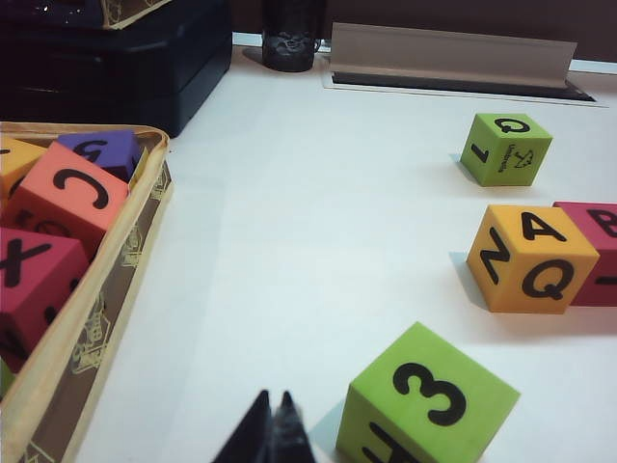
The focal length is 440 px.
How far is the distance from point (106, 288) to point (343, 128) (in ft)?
1.061

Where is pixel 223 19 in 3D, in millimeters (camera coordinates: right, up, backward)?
(-116, 263, -544)

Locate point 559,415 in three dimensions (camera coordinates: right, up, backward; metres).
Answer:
(0.126, -0.095, -0.229)

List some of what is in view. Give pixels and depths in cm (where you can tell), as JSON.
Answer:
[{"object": "yellow block", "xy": [532, 257], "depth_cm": 25.5}, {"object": "magenta block", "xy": [604, 266]}, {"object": "patterned tray", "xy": [86, 319], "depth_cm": 19.5}, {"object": "lime-green cube", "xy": [425, 406], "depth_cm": 17.0}]

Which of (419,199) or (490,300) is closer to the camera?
(490,300)

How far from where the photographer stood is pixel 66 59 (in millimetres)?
367

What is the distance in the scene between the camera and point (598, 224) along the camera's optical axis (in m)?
0.283

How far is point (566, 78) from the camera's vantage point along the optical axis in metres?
0.693

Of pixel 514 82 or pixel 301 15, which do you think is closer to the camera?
pixel 301 15

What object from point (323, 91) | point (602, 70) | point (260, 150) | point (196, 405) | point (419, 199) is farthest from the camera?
point (602, 70)

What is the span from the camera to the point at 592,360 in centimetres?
25.9

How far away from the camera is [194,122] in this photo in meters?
0.467

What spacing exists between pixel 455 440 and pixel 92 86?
0.385 m

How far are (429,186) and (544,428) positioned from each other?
22.8 cm

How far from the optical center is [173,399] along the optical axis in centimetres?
21.8

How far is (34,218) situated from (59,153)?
0.044 meters

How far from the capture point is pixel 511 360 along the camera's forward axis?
25.4cm

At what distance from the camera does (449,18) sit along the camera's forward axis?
65.6 cm
